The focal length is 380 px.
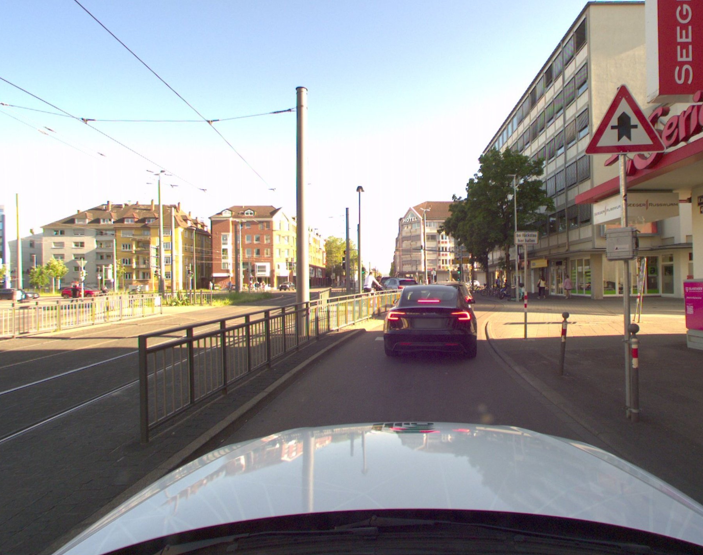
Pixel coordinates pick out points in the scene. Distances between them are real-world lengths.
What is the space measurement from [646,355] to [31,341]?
14.1 metres

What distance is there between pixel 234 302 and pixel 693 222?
81.5 feet

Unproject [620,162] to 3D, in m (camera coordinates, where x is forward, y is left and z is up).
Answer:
(3.76, -2.92, 1.23)

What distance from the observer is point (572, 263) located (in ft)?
88.3

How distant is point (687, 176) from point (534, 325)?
607 centimetres

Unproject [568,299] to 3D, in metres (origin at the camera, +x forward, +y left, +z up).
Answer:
(24.06, -14.89, -1.46)

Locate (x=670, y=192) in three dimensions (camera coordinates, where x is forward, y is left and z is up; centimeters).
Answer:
(728, -683, 180)

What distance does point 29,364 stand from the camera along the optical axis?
7.56 metres

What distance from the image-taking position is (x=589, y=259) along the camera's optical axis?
88.5 ft

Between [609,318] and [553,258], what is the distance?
1704 centimetres

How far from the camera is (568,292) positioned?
25067mm

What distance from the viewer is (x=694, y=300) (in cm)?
664

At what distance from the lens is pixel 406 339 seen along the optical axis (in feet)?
22.7

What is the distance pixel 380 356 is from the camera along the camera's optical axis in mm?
7159

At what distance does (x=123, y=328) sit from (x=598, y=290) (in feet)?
84.3

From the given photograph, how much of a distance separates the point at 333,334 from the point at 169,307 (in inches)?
626

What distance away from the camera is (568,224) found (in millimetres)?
27055

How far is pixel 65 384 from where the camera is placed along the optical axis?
602 centimetres

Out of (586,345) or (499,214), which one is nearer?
(586,345)

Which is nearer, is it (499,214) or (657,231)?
(657,231)

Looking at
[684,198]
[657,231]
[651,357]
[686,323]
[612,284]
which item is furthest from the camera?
[612,284]

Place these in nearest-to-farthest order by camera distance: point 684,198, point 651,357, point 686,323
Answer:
point 651,357
point 686,323
point 684,198

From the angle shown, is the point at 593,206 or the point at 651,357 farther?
the point at 593,206
